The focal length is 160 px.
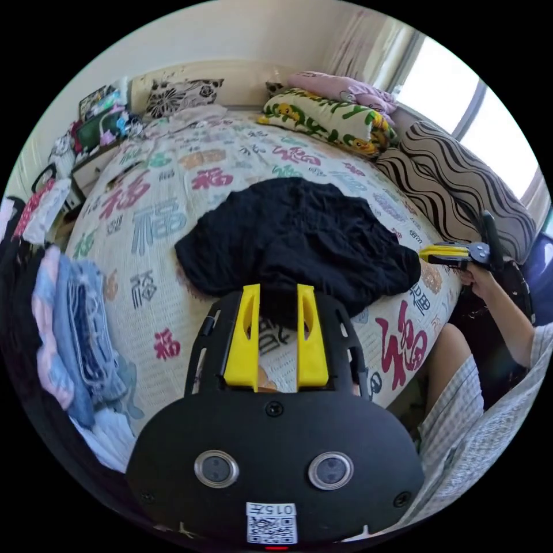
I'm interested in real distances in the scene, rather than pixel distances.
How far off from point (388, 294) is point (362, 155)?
1136mm

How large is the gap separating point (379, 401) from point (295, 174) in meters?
0.718

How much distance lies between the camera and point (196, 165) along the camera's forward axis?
467 mm

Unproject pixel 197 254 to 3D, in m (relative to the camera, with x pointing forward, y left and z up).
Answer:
(0.300, 0.165, 0.058)

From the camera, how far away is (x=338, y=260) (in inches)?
13.70

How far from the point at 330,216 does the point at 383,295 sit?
26.1cm

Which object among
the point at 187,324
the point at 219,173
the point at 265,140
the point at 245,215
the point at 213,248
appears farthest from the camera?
the point at 265,140

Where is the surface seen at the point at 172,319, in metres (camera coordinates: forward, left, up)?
(0.249, 0.191, -0.066)

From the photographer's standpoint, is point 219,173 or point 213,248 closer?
point 213,248

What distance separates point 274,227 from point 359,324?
28.8 centimetres

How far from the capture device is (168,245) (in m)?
0.309

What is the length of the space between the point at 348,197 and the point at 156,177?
2.268ft

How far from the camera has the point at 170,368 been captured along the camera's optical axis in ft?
0.705

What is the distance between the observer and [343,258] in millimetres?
346

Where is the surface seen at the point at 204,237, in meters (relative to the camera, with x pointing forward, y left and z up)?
(0.315, 0.158, 0.097)

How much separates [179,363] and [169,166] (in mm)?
696

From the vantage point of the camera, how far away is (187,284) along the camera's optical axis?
281 mm

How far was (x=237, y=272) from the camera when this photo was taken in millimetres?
300

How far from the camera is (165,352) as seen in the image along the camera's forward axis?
22.3cm

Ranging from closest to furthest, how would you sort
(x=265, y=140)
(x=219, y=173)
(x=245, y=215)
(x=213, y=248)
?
(x=213, y=248) → (x=245, y=215) → (x=219, y=173) → (x=265, y=140)

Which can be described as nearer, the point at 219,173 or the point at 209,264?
the point at 209,264

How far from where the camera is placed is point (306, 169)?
1.813ft
